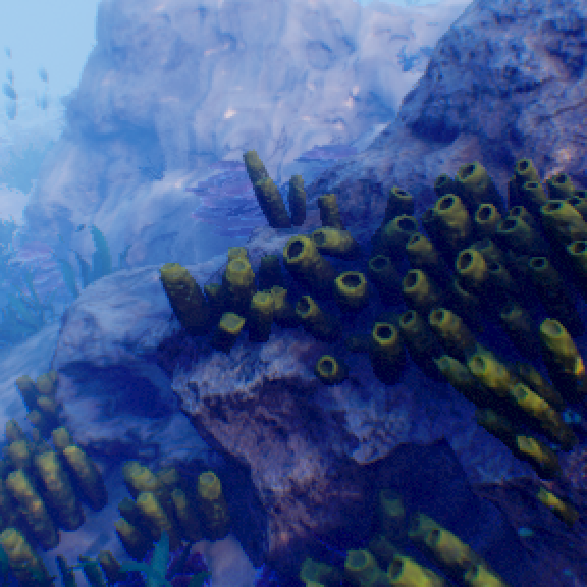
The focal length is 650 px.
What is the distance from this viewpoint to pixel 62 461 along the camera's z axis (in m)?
4.89

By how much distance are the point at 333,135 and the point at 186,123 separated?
112 inches

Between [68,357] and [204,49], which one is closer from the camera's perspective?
[68,357]

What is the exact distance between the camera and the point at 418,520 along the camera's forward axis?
369 cm

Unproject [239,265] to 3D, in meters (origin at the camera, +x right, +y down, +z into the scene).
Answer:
(-0.33, -0.19, 3.85)

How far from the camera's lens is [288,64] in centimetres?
1178

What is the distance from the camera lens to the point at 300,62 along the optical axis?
11736 millimetres

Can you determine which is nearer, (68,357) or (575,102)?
(575,102)

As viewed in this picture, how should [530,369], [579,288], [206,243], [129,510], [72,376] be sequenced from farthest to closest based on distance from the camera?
[206,243]
[72,376]
[129,510]
[579,288]
[530,369]

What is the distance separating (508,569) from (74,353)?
405 centimetres

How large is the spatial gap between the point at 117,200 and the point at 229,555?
9688 millimetres

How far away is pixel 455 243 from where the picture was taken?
352 centimetres

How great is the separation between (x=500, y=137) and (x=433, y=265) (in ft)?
4.31

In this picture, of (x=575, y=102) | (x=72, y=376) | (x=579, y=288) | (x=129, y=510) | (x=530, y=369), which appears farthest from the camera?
(x=72, y=376)

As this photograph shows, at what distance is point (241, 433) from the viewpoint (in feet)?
13.6

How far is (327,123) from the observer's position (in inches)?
453

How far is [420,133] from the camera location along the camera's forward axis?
4.87 m

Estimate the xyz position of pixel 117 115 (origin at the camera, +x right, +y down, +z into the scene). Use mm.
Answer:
(-3639, -3708, 12808)

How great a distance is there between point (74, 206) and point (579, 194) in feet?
39.7

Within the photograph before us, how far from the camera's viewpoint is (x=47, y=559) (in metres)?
4.89

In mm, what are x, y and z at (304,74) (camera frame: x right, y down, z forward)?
(191, -4125, 11705)

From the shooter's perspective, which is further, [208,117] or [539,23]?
[208,117]

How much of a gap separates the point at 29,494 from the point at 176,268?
2.08 meters
